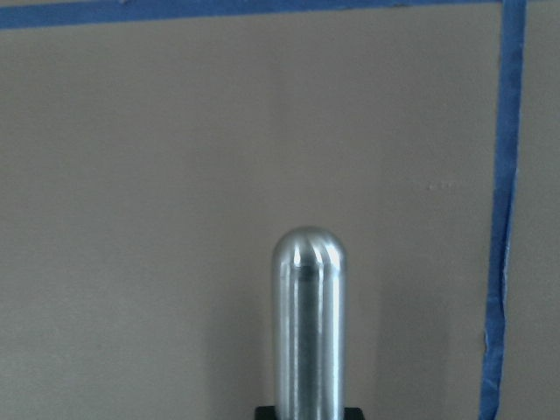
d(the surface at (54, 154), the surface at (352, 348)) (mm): 171
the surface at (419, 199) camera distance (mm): 186
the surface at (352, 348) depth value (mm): 201
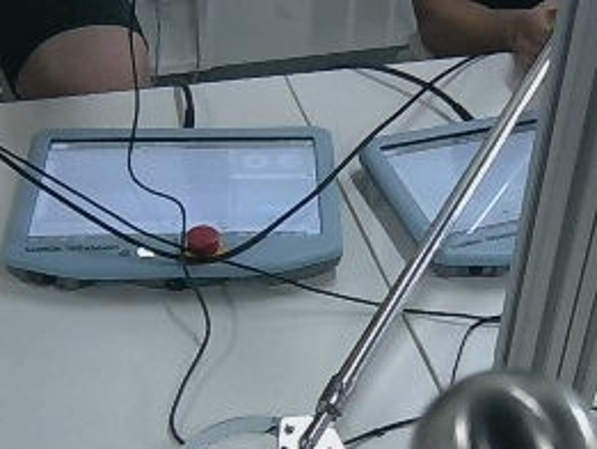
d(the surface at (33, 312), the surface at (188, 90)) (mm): 384
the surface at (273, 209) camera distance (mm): 1038
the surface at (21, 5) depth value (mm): 1330
